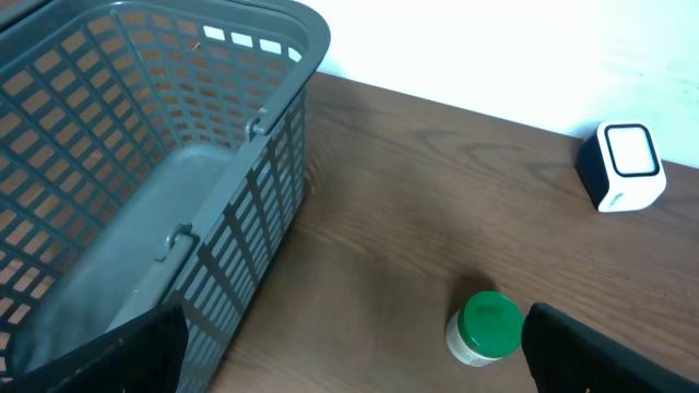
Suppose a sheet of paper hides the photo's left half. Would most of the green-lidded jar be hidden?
No
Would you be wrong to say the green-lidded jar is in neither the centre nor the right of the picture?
Yes
